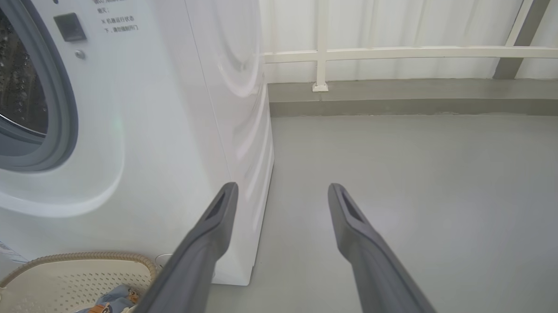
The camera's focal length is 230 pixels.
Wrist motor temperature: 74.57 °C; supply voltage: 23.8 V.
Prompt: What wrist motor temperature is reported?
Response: 74.57 °C

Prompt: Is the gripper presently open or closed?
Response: The gripper is open.

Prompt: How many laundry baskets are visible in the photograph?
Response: There is one laundry basket visible.

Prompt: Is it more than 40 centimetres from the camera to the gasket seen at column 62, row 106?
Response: nope

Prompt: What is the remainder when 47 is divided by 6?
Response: The remainder is 5.

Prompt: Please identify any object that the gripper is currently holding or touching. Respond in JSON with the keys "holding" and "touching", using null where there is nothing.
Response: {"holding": null, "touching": null}

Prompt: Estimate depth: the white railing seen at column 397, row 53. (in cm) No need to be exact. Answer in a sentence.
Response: It's about 101 centimetres away.

